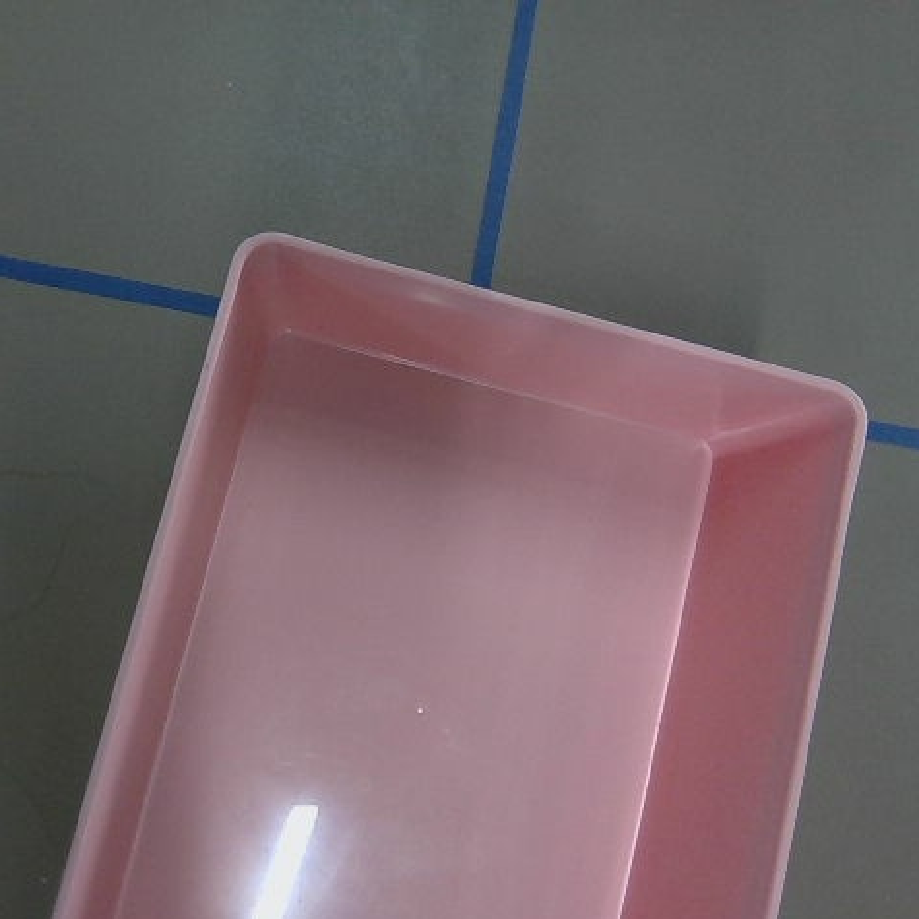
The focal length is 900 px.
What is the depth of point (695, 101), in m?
0.45
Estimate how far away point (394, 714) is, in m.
0.41
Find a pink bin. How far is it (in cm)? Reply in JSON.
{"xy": [477, 640], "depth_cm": 41.8}
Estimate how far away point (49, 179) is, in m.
0.42
